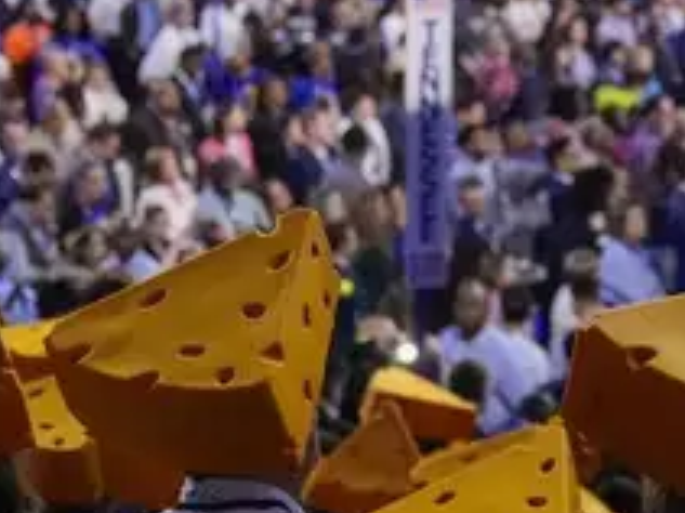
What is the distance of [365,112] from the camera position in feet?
47.0

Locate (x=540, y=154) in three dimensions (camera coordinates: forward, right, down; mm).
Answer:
(13985, 947, -489)

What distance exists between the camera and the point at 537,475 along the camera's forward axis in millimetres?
4221

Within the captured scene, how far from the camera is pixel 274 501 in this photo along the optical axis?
343 centimetres

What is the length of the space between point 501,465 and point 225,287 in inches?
34.3

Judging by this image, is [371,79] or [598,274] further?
[371,79]

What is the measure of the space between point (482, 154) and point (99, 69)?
2.68m

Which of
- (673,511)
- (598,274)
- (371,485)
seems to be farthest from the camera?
(598,274)

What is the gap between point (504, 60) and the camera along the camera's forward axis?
53.5 feet

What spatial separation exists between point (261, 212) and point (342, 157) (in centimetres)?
104

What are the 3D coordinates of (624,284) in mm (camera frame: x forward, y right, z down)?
(12174, 1177, 115)

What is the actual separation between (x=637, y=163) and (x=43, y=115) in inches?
114

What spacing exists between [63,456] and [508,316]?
6846 millimetres

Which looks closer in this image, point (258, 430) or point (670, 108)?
point (258, 430)

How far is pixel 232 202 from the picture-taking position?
1272 cm

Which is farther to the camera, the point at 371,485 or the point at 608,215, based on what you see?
the point at 608,215

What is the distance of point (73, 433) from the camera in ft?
14.8

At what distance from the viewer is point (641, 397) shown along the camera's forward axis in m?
2.43

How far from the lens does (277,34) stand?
680 inches

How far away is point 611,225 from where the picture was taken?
1266 cm

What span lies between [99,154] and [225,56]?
11.0 feet

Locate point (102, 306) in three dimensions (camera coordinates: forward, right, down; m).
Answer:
(3.59, -0.29, 0.06)

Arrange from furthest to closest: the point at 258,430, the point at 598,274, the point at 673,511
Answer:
the point at 598,274 > the point at 258,430 > the point at 673,511
